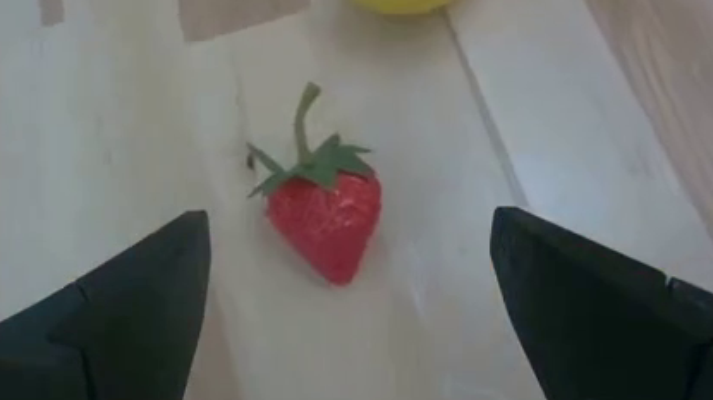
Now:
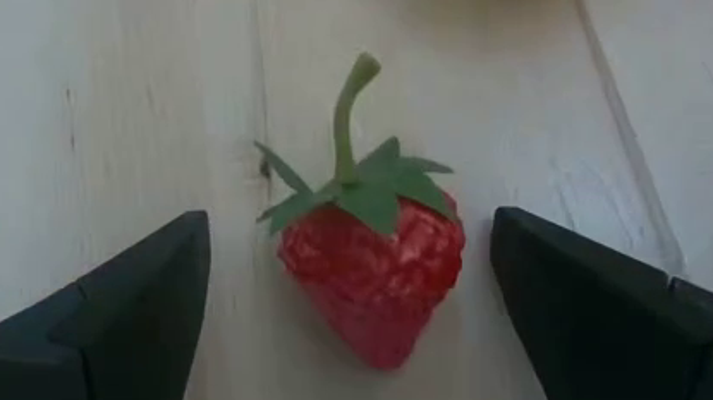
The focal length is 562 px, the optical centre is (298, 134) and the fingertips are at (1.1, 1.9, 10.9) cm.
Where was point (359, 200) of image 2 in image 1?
[315, 173]
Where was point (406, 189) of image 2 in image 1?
[343, 165]
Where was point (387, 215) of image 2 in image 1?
[332, 180]
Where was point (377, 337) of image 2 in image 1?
[332, 256]
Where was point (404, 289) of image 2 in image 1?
[345, 223]
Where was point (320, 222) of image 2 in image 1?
[291, 189]
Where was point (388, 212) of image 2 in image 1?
[333, 178]
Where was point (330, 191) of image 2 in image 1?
[296, 169]
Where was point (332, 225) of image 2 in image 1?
[298, 190]
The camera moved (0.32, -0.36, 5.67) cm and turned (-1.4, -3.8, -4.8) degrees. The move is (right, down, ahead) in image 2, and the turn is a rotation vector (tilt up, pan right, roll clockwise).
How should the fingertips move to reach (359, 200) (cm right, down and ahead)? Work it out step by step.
Match in image 1: (315, 173)
Lens distortion: small
Corrected for the turn = (315, 173) rotated by (1.4, 3.8, 4.8) degrees = (350, 162)
Parallax in y = 162 - 200 = -38 px
Pixels from centre = 162 - 134 = 28 px
Depth = (focal length * move down - pixels from centre * move ahead) / parallax = (562 * (-0.36) - 28 * 5.67) / (-38) = (-202.32 - 158.76) / (-38) = -361.08 / (-38) = 9.5 cm
Right of the camera = (x - centre x) * depth / focal length = (359 - 298) * 9.5 / 562 = 1.0 cm
Down from the camera = (y - centre y) * depth / focal length = (200 - 134) * 9.5 / 562 = 1.1 cm
Offset = (right, down, depth) - fingertips = (1.0, 1.1, 9.5) - (1.1, 1.9, 10.9) = (-0.1, -0.8, -1.4) cm
If I closed now, would that point be between the fingertips? maybe
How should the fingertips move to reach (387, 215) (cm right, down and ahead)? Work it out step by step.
Match in image 1: (332, 180)
Lens distortion: small
Corrected for the turn = (332, 180) rotated by (1.4, 3.8, 4.8) degrees = (366, 171)
Parallax in y = 171 - 215 = -44 px
Pixels from centre = 171 - 134 = 37 px
Depth = (focal length * move down - pixels from centre * move ahead) / parallax = (562 * (-0.36) - 37 * 5.67) / (-44) = (-202.32 - 209.79) / (-44) = -412.11 / (-44) = 9.4 cm
Right of the camera = (x - centre x) * depth / focal length = (387 - 298) * 9.4 / 562 = 1.5 cm
Down from the camera = (y - centre y) * depth / focal length = (215 - 134) * 9.4 / 562 = 1.4 cm
Offset = (right, down, depth) - fingertips = (1.5, 1.4, 9.4) - (1.1, 1.9, 10.9) = (0.4, -0.5, -1.5) cm
If I closed now, would that point be between the fingertips? maybe
